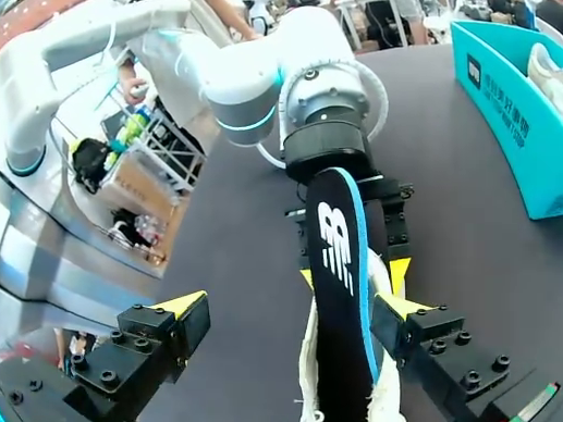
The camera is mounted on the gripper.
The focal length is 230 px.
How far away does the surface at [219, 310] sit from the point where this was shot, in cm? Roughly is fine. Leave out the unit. 32
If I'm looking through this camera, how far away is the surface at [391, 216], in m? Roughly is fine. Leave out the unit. 0.19
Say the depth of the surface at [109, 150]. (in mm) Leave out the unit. 1605
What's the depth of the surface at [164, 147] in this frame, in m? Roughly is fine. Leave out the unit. 1.85
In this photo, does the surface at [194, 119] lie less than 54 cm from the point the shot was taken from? Nope
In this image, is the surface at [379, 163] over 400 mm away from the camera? Nope
